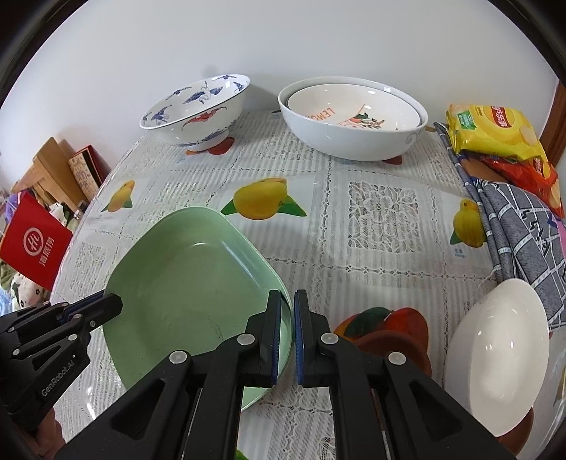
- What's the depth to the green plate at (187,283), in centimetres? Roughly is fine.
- 16 cm.
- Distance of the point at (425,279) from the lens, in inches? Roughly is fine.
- 7 in.
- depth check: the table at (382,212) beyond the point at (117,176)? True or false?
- False.
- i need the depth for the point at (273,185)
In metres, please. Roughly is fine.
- 0.23 m.
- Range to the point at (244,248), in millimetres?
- 146 mm.
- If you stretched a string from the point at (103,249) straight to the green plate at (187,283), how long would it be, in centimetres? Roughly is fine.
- 18 cm.
